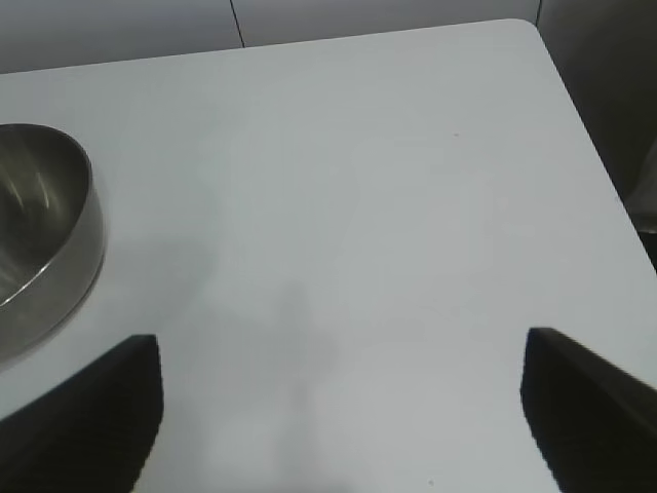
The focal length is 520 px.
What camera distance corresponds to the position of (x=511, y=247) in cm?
39.3

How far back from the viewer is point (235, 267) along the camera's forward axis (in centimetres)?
39.8

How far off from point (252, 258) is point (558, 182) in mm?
257

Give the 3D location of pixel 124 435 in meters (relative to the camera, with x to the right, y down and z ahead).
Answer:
(-0.040, 0.039, 0.102)

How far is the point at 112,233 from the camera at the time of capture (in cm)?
43.1

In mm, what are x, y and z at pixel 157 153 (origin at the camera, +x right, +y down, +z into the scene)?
(-164, -77, 497)

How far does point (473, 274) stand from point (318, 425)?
0.15 metres

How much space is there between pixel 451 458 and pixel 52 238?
13.69 inches

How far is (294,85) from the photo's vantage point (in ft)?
1.84

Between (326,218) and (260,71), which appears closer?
(326,218)

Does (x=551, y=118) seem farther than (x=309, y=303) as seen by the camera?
Yes

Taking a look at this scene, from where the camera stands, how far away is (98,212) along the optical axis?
1.302 feet

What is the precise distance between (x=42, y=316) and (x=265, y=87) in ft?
1.05

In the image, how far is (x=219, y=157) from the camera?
0.49 m

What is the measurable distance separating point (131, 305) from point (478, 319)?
244mm

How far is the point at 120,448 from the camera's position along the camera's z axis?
0.332 ft

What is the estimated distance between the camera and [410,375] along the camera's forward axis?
330 mm

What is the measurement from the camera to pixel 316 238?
1.350 ft

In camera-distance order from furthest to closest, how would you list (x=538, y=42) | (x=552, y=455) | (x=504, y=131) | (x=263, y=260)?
(x=538, y=42), (x=504, y=131), (x=263, y=260), (x=552, y=455)

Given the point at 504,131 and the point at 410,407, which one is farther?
the point at 504,131

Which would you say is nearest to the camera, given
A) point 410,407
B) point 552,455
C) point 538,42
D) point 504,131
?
point 552,455

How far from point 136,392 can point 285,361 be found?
241mm

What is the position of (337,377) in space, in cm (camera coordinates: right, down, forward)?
(0.3, 9.0, 33.2)
